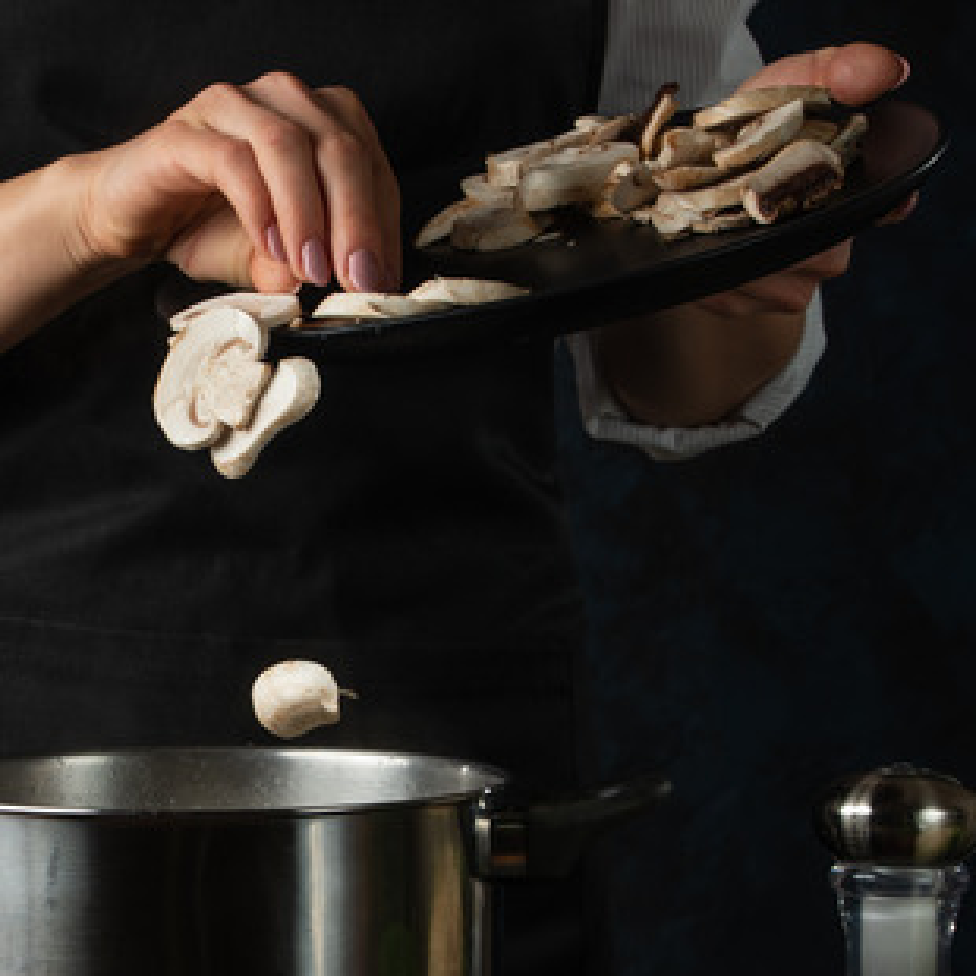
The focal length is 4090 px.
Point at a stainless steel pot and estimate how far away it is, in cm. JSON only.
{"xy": [193, 911], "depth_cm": 134.3}
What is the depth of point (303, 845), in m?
1.35
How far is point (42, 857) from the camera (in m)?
1.35
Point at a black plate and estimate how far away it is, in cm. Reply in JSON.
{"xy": [637, 256], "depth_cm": 157.1}
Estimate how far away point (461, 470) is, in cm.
182.3
